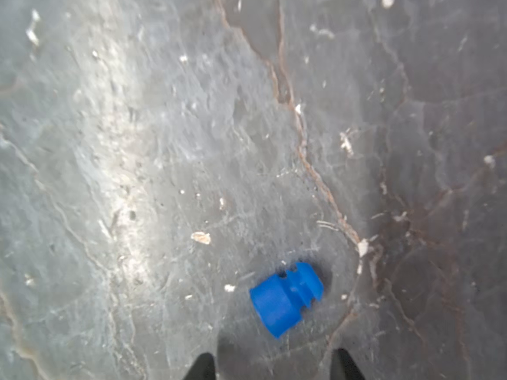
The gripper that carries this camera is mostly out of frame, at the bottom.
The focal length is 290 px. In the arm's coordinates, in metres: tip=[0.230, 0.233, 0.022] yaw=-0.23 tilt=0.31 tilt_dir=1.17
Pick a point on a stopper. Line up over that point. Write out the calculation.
Stopper: pixel (284, 299)
Going straight down, the gripper lands at: (268, 355)
Error right in the image ≈ 0.005 m
Error up in the image ≈ 0.024 m
Image right, in the arm's axes = (cos(yaw), sin(yaw)) = (cos(-0.23), sin(-0.23)) = (0.974, -0.228)
Image up, in the arm's axes = (-sin(yaw), cos(yaw)) = (0.228, 0.974)
Move = error right * image right + error up * image up = 0.005 * (0.974, -0.228) + 0.024 * (0.228, 0.974) = (0.010, 0.022) m
Goal = tip + move = (0.230, 0.233) + (0.010, 0.022) = (0.240, 0.255) m
Length of the move = sqrt(0.010^2 + 0.022^2) = 0.024 m
Lined up before moving (within 0.02 m)? 0.024 >= 0.02, so no
